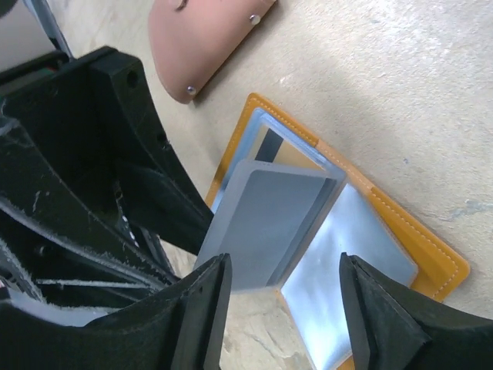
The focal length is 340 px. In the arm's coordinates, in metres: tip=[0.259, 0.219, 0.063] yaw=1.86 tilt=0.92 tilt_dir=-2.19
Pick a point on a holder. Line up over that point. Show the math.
Holder: at (420, 240)
Going straight down, the gripper lands at: (338, 250)
Offset right in the image ≈ 0.044 m
Offset up in the image ≈ 0.011 m
Image right, in the arm's axes = (cos(yaw), sin(yaw)) = (cos(1.86), sin(1.86)) = (-0.285, 0.958)
Image up, in the arm's axes = (-sin(yaw), cos(yaw)) = (-0.958, -0.285)
Move = offset right × image right + offset up × image up = 0.044 × (-0.285, 0.958) + 0.011 × (-0.958, -0.285) = (-0.023, 0.039) m
Goal = tip + move = (0.259, 0.219) + (-0.023, 0.039) = (0.236, 0.258) m
Length of the move = √((-0.023)² + 0.039²) = 0.045 m
Already lined up (within 0.02 m)? 0.045 ≥ 0.02, so no
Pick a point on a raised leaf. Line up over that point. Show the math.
Raised leaf: at (274, 216)
Going straight down, the gripper lands at: (338, 250)
Offset right in the image ≈ -0.019 m
Offset up in the image ≈ 0.020 m
Image right, in the arm's axes = (cos(yaw), sin(yaw)) = (cos(1.86), sin(1.86)) = (-0.285, 0.958)
Image up, in the arm's axes = (-sin(yaw), cos(yaw)) = (-0.958, -0.285)
Move = offset right × image right + offset up × image up = -0.019 × (-0.285, 0.958) + 0.020 × (-0.958, -0.285) = (-0.014, -0.024) m
Goal = tip + move = (0.259, 0.219) + (-0.014, -0.024) = (0.245, 0.195) m
Length of the move = √((-0.014)² + (-0.024)²) = 0.028 m
Already lined up (within 0.02 m)? 0.028 ≥ 0.02, so no
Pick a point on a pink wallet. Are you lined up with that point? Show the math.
Pink wallet: at (197, 38)
Going straight down, the gripper lands at: (338, 250)
Offset right in the image ≈ -0.097 m
Offset up in the image ≈ 0.131 m
Image right, in the arm's axes = (cos(yaw), sin(yaw)) = (cos(1.86), sin(1.86)) = (-0.285, 0.958)
Image up, in the arm's axes = (-sin(yaw), cos(yaw)) = (-0.958, -0.285)
Move = offset right × image right + offset up × image up = -0.097 × (-0.285, 0.958) + 0.131 × (-0.958, -0.285) = (-0.098, -0.130) m
Goal = tip + move = (0.259, 0.219) + (-0.098, -0.130) = (0.161, 0.089) m
Length of the move = √((-0.098)² + (-0.130)²) = 0.163 m
Lined up (within 0.02 m)? 0.163 ≥ 0.02, so no
